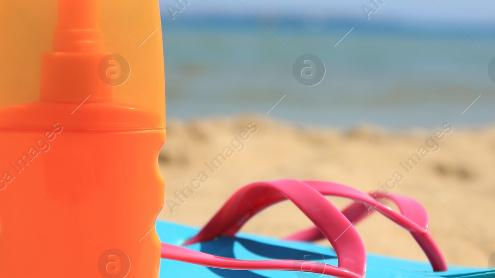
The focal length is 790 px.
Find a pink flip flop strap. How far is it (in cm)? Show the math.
Position in the image: (315, 213)
Opposite edges: (163, 244), (365, 249)
Apparent size = √((365 − 163)² + (249 − 244)²) = 202 px
Actual size ≈ 9.8 cm
Depth = focal length × actual size ÷ apparent size = 790 × 9.8 ÷ 202 = 38.3 cm
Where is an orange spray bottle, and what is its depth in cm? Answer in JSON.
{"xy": [76, 180], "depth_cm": 32.2}
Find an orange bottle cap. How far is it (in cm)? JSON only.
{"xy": [77, 53], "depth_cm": 31.4}
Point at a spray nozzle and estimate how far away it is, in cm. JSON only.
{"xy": [75, 52], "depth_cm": 31.4}
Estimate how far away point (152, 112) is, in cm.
32.6
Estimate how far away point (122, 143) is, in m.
0.32
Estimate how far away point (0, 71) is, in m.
0.32
